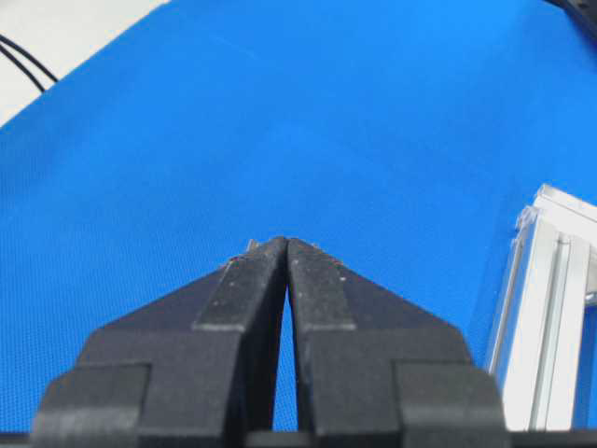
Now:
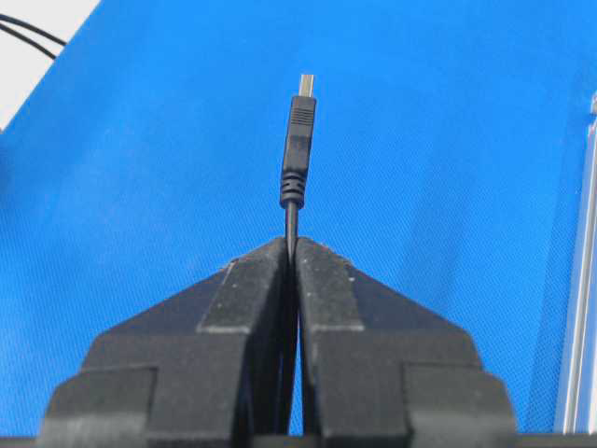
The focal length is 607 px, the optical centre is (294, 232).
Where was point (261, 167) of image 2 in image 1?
[219, 218]
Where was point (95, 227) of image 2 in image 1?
[51, 241]
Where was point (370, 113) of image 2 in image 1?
[325, 191]
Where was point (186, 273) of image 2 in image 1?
[130, 298]
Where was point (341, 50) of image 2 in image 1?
[308, 135]
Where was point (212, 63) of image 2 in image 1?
[190, 123]
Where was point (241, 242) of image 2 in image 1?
[188, 279]
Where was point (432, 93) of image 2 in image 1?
[381, 186]
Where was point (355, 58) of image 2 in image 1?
[319, 144]
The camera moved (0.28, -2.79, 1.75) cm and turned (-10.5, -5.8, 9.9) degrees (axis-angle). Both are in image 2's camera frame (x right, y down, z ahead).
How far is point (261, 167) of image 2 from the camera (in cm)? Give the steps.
In image 1: (219, 218)
Lens distortion: small
With the camera's turn undone = (219, 218) rotated by (10.5, 5.8, -9.9) degrees = (269, 114)
Disparity in y = 114 − 167 = -53 px
Pixels from centre = 114 − 232 = -118 px
Depth = (focal length × move down − pixels from centre × move ahead) / disparity = (607 × (-2.79) − (-118) × 1.75) / (-53) = (-1693.53 − (-206.5)) / (-53) = -1487.03 / (-53) = 28.1 cm
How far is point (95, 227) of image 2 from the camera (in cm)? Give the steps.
In image 1: (51, 241)
Lens distortion: small
With the camera's turn undone = (51, 241) rotated by (10.5, 5.8, -9.9) degrees = (113, 167)
Disparity in y = 167 − 227 = -60 px
Pixels from centre = 167 − 232 = -65 px
Depth = (focal length × move down − pixels from centre × move ahead) / disparity = (607 × (-2.79) − (-65) × 1.75) / (-60) = (-1693.53 − (-113.75)) / (-60) = -1579.78 / (-60) = 26.3 cm
